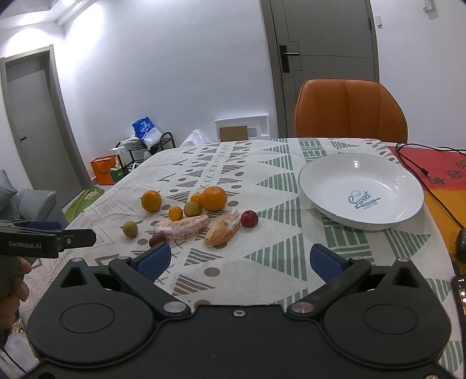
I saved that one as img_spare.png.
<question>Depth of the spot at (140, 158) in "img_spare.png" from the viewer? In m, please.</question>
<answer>It's 2.178m away.</answer>
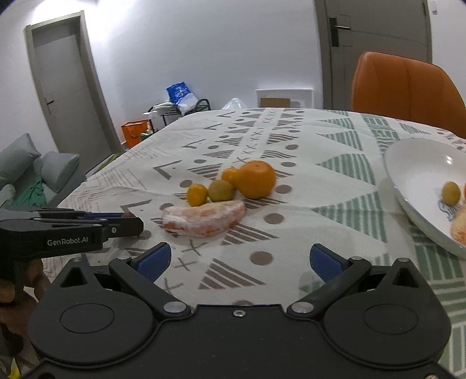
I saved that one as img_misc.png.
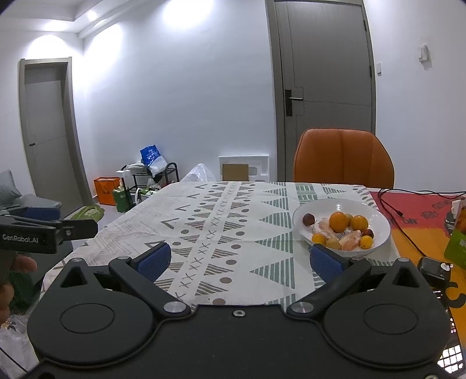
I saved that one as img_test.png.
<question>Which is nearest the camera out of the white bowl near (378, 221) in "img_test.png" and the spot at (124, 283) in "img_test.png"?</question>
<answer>The spot at (124, 283) in "img_test.png" is closer to the camera.</answer>
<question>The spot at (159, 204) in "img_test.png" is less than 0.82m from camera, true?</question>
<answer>yes</answer>
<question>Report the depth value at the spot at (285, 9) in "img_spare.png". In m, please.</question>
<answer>It's 1.217m away.</answer>
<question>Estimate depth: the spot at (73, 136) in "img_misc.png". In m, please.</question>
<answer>1.931m.</answer>
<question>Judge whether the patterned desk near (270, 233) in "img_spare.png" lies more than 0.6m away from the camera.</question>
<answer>no</answer>
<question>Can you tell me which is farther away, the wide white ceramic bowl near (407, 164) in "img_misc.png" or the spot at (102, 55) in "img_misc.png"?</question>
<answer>The spot at (102, 55) in "img_misc.png" is further away.</answer>
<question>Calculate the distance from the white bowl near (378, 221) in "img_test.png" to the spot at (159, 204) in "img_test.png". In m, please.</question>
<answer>Somewhere around 0.585m.</answer>
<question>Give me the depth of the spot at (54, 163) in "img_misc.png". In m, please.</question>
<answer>Close to 1.189m.</answer>
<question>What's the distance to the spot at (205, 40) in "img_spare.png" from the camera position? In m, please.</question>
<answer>Approximately 1.489m.</answer>
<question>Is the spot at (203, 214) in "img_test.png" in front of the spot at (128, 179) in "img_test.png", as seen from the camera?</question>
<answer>yes</answer>
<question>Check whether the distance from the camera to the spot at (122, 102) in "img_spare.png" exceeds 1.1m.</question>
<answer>yes</answer>
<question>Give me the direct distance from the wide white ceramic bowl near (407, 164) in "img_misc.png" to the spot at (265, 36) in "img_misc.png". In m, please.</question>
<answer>Looks like 1.626m.</answer>
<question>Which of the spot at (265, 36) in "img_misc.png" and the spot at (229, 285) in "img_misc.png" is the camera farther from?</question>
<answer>The spot at (265, 36) in "img_misc.png", by depth.</answer>
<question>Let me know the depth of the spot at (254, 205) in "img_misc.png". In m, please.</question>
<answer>The depth is 0.230m.</answer>
